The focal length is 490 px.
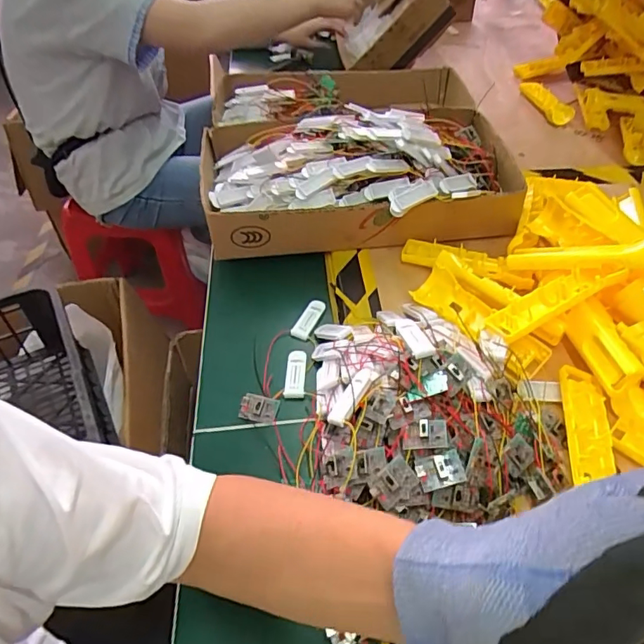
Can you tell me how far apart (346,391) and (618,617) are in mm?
333

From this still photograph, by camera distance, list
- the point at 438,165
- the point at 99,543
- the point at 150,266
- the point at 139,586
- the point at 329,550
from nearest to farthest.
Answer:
the point at 329,550
the point at 99,543
the point at 139,586
the point at 438,165
the point at 150,266

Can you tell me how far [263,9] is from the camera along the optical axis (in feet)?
2.816

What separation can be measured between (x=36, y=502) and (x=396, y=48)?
35.82 inches

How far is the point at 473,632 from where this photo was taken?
0.518 ft

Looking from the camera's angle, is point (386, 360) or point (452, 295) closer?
point (386, 360)

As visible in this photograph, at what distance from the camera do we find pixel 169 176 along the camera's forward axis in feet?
3.708

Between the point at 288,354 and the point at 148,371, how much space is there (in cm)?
61.9

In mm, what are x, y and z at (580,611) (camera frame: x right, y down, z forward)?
(71, 79, 131)

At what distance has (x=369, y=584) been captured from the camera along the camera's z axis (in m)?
0.207

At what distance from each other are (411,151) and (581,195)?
21.5cm

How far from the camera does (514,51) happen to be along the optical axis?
41.86 inches

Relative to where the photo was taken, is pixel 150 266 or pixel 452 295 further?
pixel 150 266

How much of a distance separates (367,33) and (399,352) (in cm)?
99.8

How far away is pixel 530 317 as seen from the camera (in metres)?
0.493

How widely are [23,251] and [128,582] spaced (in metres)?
1.823

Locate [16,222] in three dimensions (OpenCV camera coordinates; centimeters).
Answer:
(-112.3, -36.9, 186.6)

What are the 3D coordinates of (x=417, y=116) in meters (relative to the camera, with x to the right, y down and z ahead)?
(0.139, -0.298, 0.691)

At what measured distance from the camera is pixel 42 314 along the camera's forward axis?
765mm

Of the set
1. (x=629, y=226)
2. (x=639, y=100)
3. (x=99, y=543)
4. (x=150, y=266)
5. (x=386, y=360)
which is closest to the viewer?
(x=99, y=543)

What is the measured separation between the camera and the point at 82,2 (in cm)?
77.7

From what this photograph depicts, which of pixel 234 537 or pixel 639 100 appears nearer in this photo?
pixel 234 537

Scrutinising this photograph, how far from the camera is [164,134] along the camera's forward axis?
111.8 cm
